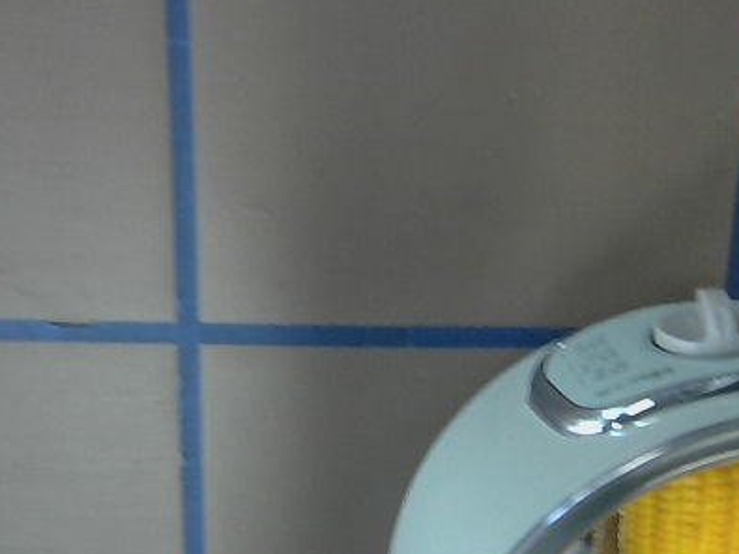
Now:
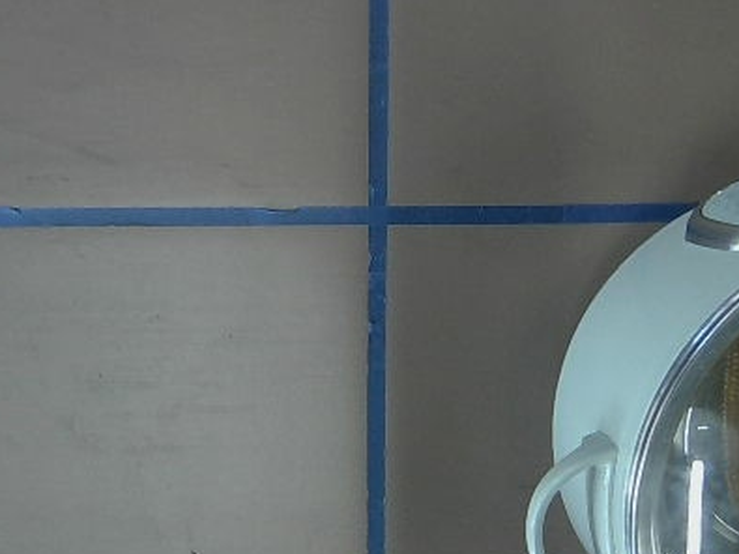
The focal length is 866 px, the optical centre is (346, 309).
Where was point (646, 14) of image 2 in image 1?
[506, 102]
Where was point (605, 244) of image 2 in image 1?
[462, 370]
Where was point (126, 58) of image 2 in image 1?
out of view
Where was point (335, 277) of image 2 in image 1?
[140, 403]
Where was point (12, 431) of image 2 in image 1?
out of view
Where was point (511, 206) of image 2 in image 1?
[347, 325]
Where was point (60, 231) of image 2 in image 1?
out of view
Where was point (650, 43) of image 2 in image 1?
[511, 138]
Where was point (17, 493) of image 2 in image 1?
out of view
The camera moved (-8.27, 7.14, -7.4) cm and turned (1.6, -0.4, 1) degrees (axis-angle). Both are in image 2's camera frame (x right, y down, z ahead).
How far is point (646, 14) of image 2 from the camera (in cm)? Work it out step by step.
In image 1: (506, 102)
Lens distortion: small
With the camera's turn undone = (506, 102) rotated by (-1.6, 0.4, -1) degrees = (508, 124)
Shift in x = 508 - 646 = -138 px
Pixels from centre = 508 - 346 = 162 px
Depth = (focal length × move right - pixels from centre × move ahead) / shift = (866 × (-8.27) - 162 × (-7.4)) / (-138) = (-7161.82 - (-1198.8)) / (-138) = -5963.02 / (-138) = 43.2 cm
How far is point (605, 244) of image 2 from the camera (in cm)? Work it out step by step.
In image 1: (462, 370)
Lens distortion: small
With the camera's turn undone = (462, 370) rotated by (-1.6, 0.4, -1) degrees = (470, 392)
Shift in y = 392 - 244 = 148 px
Pixels from centre = 392 - 309 = 83 px
Depth = (focal length × move down - pixels from centre × move ahead) / shift = (866 × 7.14 - 83 × (-7.4)) / 148 = (6183.24 - (-614.2)) / 148 = 6797.44 / 148 = 45.9 cm
